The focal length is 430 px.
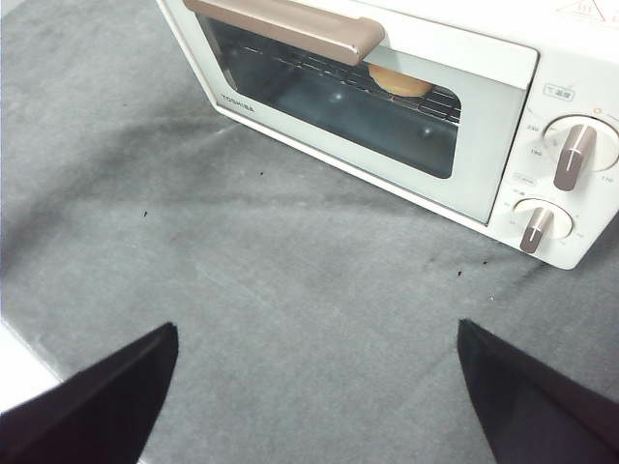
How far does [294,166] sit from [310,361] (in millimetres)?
197

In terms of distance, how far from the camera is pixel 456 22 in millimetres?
209

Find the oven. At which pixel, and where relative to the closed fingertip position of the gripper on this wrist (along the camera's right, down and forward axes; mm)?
(464, 145), offset (93, -84, 156)

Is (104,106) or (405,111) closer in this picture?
(405,111)

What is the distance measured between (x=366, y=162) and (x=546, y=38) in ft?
0.659

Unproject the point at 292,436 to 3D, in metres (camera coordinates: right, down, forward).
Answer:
(-0.018, 0.151, 0.320)

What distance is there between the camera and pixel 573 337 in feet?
1.052

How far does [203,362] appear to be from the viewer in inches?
14.18

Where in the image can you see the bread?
[398, 81]

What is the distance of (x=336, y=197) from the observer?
418 millimetres

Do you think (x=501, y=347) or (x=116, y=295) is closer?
(x=501, y=347)

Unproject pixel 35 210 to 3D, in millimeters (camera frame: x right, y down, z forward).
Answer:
(-306, -22, 476)

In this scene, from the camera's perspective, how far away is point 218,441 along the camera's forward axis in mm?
328

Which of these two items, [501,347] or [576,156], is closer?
[501,347]

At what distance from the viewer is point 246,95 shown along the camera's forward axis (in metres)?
0.431

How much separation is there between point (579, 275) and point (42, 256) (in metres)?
0.493

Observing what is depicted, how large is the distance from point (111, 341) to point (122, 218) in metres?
0.130

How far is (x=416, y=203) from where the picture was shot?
1.210 ft

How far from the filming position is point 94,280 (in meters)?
0.418
